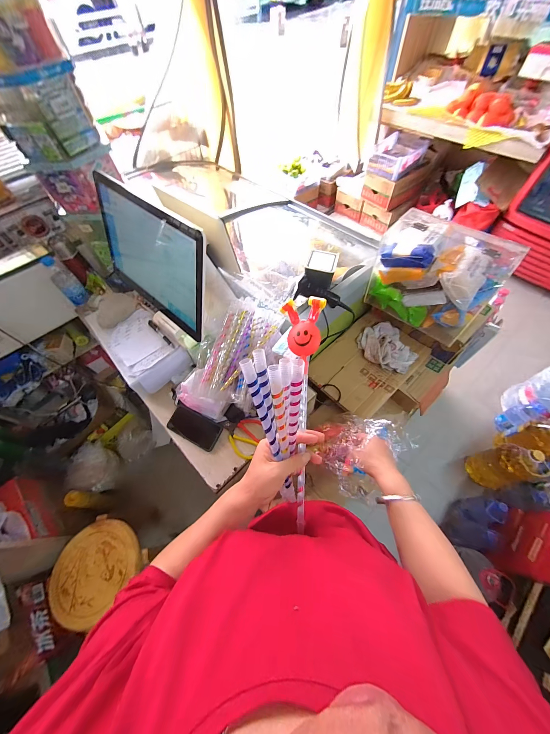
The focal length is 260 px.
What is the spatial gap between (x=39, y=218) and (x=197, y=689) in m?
1.14

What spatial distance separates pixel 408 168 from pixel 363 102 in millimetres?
610

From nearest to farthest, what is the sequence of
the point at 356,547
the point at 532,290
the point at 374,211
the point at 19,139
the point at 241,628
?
the point at 241,628 → the point at 356,547 → the point at 19,139 → the point at 532,290 → the point at 374,211

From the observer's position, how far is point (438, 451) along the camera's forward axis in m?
1.30

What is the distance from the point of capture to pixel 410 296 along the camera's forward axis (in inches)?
30.80

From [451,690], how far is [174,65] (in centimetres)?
193.5

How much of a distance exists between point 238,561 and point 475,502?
1326 millimetres

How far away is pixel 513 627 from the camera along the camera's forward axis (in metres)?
0.78

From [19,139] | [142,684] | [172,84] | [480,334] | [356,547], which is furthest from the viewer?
[172,84]

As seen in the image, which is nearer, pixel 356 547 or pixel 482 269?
pixel 356 547

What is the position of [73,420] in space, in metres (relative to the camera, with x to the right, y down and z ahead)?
(-0.983, 0.261, 1.259)

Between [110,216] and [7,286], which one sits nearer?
[110,216]

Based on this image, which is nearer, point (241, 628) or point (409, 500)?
point (241, 628)

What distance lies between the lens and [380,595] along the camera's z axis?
24.4cm

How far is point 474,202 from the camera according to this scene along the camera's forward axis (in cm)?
190.6

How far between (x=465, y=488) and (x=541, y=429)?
43.4 cm

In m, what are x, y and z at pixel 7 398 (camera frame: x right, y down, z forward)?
(-1.078, 0.127, 1.041)

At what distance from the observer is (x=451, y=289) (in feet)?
2.21

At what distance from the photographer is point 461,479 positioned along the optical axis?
1329mm

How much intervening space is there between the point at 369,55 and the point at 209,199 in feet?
5.24

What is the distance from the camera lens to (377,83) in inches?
73.09

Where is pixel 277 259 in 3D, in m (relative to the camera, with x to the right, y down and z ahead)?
(0.013, -0.605, 1.449)

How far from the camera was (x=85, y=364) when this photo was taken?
1239mm
